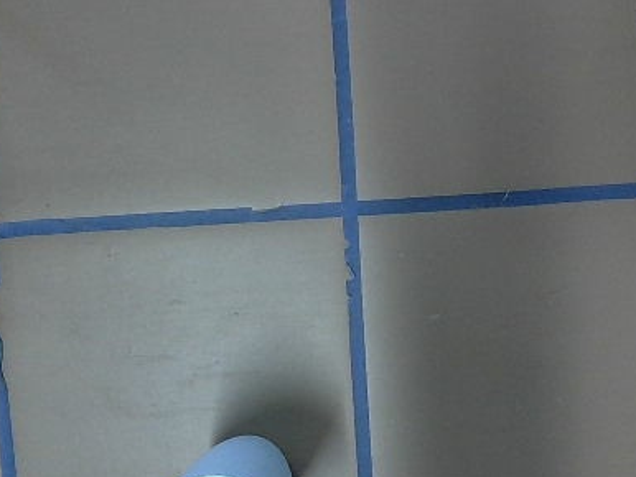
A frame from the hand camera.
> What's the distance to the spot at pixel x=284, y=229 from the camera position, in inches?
The camera is 19.5 in from the spot at pixel x=284, y=229.
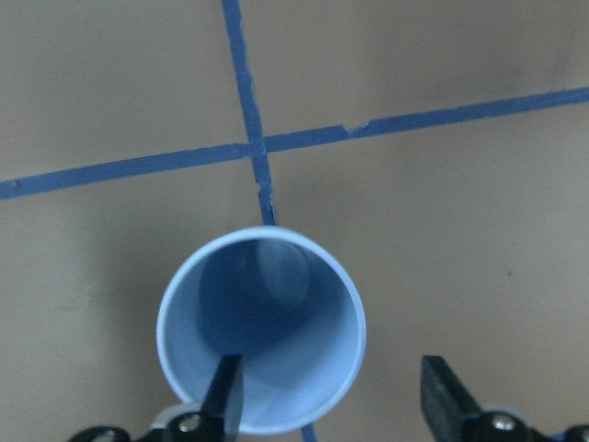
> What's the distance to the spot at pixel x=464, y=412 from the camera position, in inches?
The camera is 4.5 in from the spot at pixel x=464, y=412.
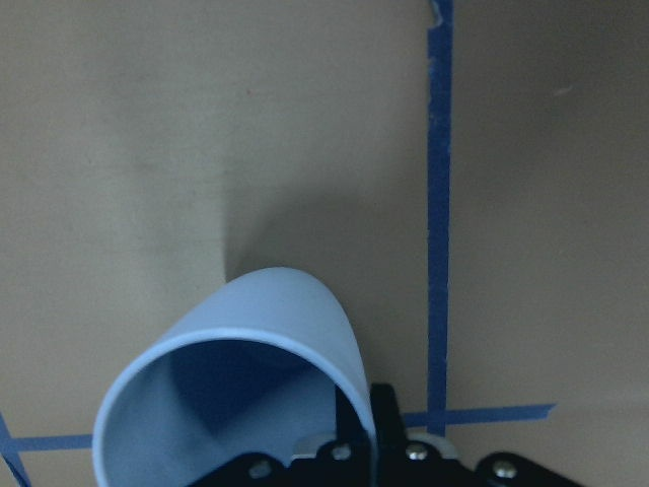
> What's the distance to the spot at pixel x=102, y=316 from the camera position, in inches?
The camera is 9.5 in from the spot at pixel x=102, y=316.
